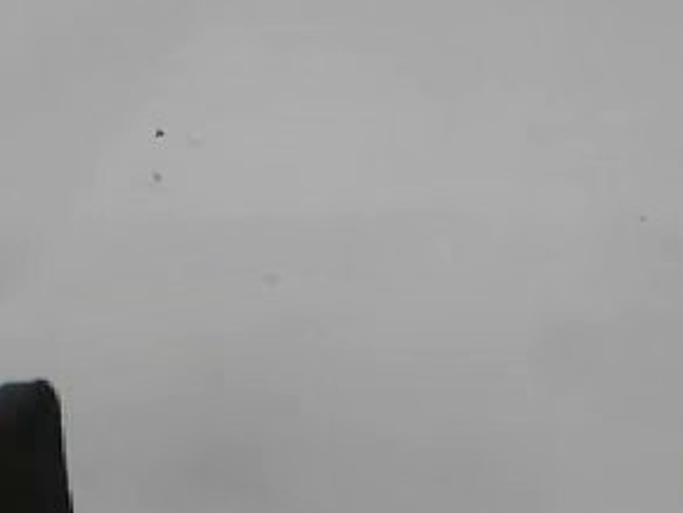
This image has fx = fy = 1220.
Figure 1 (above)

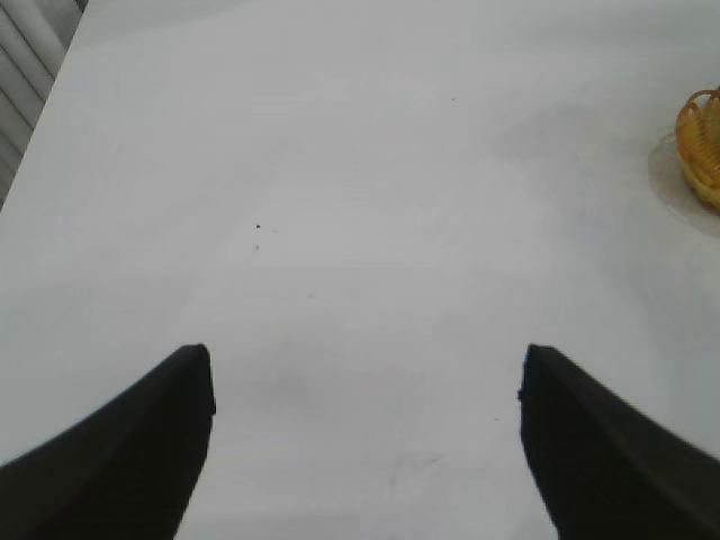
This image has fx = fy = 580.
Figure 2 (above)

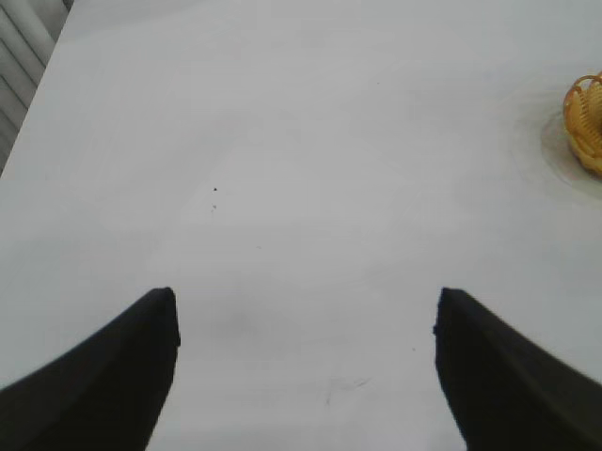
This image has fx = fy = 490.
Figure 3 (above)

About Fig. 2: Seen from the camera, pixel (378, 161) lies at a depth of 478 mm.
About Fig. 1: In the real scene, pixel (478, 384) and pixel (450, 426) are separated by 17 mm, point to point.
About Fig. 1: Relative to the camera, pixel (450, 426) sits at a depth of 378 mm.
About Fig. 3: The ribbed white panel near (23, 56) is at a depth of 672 mm.
